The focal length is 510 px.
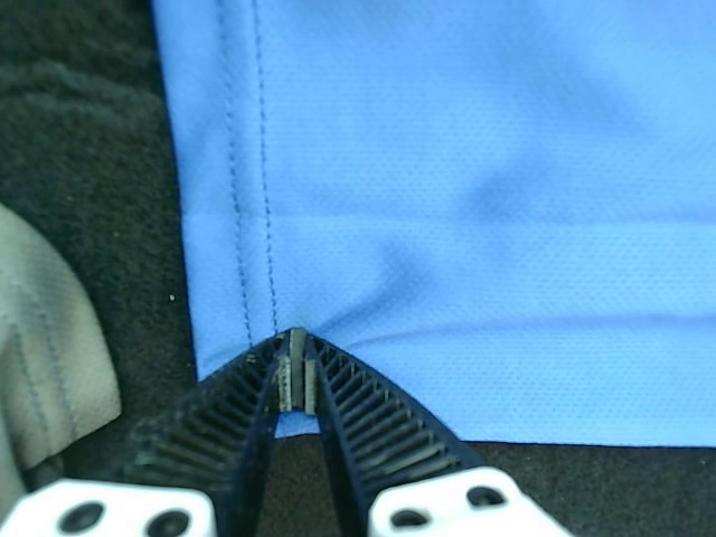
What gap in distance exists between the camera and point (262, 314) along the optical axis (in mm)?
124

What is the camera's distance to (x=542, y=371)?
4.88 inches

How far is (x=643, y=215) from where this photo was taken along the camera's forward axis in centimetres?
12.0

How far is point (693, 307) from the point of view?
0.399ft

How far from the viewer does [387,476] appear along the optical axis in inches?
3.18

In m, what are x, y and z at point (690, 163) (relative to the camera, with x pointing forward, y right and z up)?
(0.117, 0.079, 0.023)

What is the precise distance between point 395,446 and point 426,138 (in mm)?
69

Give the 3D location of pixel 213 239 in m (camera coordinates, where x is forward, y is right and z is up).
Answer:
(0.123, -0.032, 0.005)

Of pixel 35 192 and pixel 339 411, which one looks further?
pixel 35 192

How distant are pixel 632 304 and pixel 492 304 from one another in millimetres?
33

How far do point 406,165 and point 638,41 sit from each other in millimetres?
58

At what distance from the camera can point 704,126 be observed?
117mm

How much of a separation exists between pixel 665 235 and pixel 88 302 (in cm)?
14.5

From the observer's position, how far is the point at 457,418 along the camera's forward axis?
4.96 inches

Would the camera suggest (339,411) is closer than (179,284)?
Yes

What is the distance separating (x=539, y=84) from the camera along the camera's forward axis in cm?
11.7

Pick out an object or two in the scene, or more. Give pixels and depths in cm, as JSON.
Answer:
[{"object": "blue fabric", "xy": [448, 224], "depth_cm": 12.1}]
